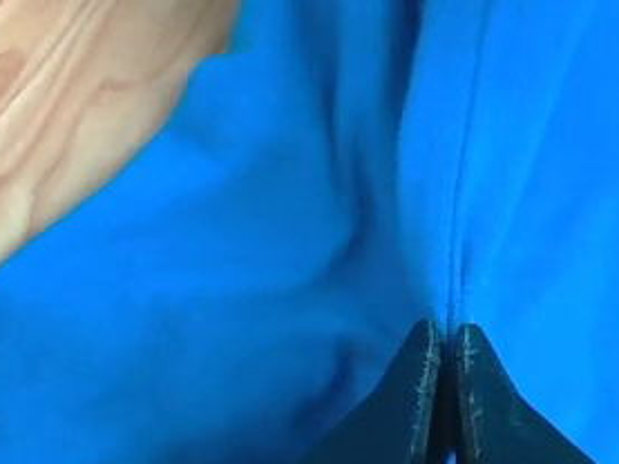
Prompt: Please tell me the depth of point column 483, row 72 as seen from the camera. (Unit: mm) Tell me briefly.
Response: 180 mm or so.

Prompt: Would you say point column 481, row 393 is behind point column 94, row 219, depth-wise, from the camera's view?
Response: No.

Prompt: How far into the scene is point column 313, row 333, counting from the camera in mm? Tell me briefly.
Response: Depth: 176 mm.

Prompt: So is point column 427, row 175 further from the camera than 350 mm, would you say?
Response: No.

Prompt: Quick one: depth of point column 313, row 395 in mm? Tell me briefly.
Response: 176 mm, roughly.

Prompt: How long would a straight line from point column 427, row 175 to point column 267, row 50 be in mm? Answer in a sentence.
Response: I get 41 mm.

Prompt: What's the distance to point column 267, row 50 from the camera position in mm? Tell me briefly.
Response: Close to 180 mm.

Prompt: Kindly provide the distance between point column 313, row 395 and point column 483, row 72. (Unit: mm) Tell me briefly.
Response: Straight line: 75 mm.

